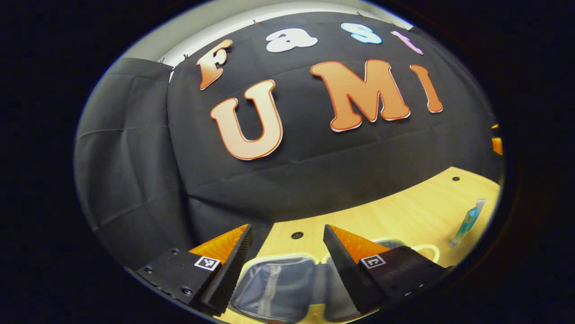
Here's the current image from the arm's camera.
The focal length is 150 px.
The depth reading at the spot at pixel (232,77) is 476 mm.
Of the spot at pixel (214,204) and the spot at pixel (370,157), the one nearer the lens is the spot at pixel (370,157).
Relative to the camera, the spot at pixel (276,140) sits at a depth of 546 mm.
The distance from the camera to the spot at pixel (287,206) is 650 mm.
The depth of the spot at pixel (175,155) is 616 mm.
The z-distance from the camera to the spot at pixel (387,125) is 478 mm.
